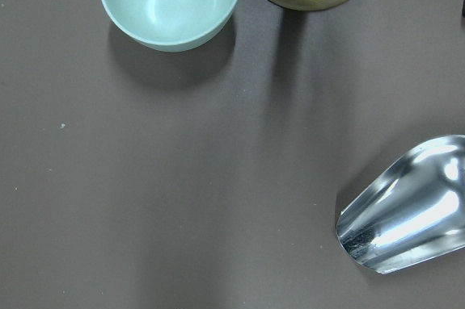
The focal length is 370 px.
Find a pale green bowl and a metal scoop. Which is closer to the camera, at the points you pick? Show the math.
Pale green bowl: at (166, 24), depth ~ 38.8 cm
Metal scoop: at (404, 222), depth ~ 34.9 cm
Comparison: 34.9 < 38.8
Closer to the camera: metal scoop
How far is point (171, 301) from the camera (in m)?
0.377
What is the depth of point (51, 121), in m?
0.401
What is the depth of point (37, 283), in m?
0.391
